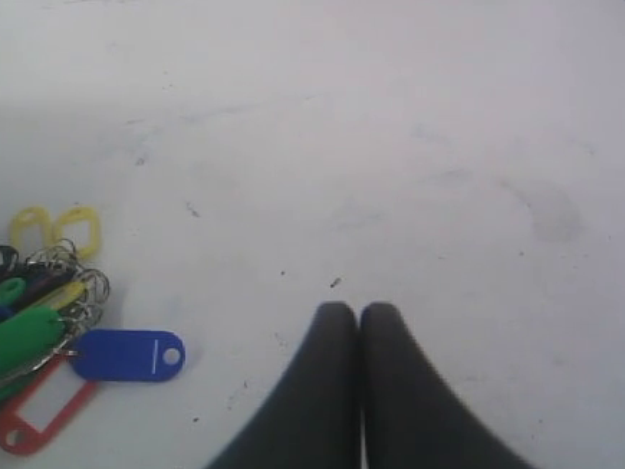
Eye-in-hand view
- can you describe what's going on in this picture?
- a pile of colourful plastic key tags with metal rings sits at the left edge of a scuffed white surface. the dark, blurry fingers of a gripper reach in from the bottom, and the rest of the surface is mostly bare apart from some marks and smudges.
- Which object, pixel (x=122, y=452) or pixel (x=132, y=199), has more distance to the camera?
- Pixel (x=132, y=199)
- From this vantage point, how far off is the key tags located at (x=15, y=330)?
- 32.4 cm
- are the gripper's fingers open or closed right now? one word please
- closed
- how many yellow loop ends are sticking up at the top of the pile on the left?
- there are two yellow loop ends.
